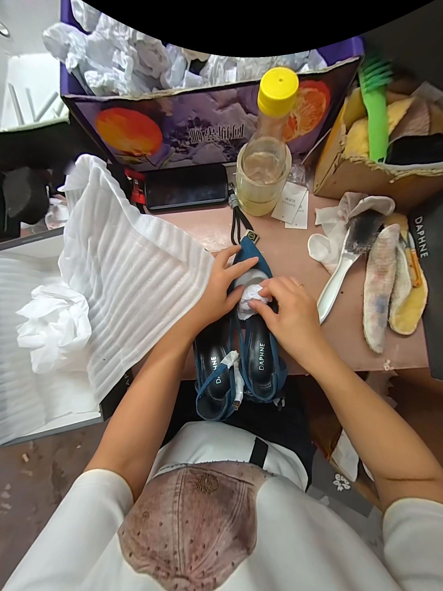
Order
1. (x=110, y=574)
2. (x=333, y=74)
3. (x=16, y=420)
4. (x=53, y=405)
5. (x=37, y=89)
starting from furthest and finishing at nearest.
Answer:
(x=37, y=89) > (x=53, y=405) > (x=16, y=420) > (x=333, y=74) > (x=110, y=574)

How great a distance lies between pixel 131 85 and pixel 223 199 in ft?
0.654

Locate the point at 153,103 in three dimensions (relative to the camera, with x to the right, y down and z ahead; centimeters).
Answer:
(-9.5, -26.8, 27.2)

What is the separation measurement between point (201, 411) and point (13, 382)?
12.03 inches

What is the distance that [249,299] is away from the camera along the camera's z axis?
30.5cm

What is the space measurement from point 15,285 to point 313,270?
0.522m

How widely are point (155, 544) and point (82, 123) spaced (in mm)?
522

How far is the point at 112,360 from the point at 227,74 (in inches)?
17.31

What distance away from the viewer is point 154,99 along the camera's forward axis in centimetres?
26.7

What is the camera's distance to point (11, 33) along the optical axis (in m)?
0.435

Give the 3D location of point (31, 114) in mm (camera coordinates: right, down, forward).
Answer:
(-442, -420, 451)

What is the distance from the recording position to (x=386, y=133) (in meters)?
0.302

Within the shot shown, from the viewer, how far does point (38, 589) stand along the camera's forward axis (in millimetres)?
146

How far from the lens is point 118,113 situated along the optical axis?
28.8 cm

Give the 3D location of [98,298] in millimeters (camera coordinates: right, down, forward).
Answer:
(-170, 5, 270)

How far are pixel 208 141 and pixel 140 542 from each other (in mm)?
517

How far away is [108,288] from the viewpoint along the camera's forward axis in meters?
0.253

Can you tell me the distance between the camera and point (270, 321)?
27.6 centimetres

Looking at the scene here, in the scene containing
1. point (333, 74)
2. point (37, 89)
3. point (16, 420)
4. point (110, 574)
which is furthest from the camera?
point (37, 89)

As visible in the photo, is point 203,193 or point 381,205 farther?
point 203,193

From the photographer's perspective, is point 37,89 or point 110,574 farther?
point 37,89

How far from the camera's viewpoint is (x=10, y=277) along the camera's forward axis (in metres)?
0.323

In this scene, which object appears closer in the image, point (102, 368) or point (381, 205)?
point (102, 368)
